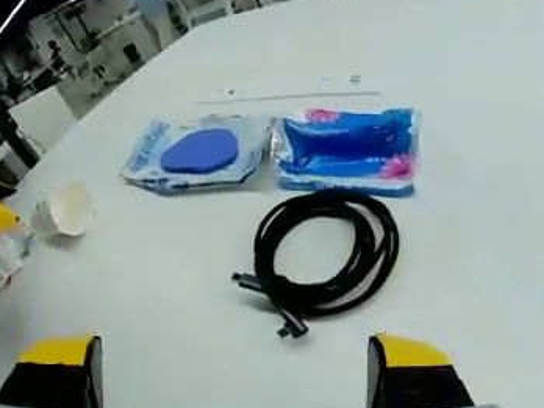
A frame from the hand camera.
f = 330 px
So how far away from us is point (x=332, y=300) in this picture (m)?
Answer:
0.204 m
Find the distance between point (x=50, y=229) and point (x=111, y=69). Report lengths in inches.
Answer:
188.2 in
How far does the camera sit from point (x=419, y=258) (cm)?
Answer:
21.2 cm
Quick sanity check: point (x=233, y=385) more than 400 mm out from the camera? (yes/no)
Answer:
No
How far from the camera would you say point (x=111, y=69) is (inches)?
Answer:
163.7 in
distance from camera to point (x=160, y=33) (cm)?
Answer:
323.6 cm
